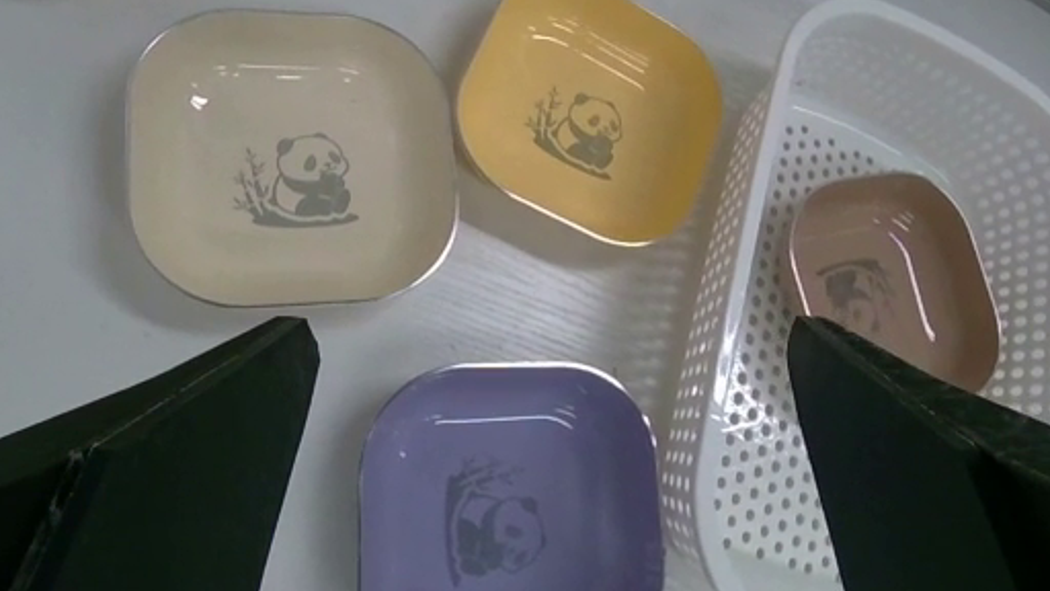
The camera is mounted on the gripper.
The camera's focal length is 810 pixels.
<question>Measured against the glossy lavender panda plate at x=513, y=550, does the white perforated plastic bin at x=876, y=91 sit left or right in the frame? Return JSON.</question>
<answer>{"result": "right"}</answer>
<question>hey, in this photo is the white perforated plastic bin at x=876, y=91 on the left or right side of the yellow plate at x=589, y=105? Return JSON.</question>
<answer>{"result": "right"}</answer>
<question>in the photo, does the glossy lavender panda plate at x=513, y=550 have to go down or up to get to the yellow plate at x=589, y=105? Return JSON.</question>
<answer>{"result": "up"}</answer>
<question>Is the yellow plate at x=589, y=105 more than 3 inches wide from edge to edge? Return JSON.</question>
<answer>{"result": true}</answer>
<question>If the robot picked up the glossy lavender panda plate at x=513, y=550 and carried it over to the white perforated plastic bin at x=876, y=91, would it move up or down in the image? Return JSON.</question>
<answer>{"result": "up"}</answer>
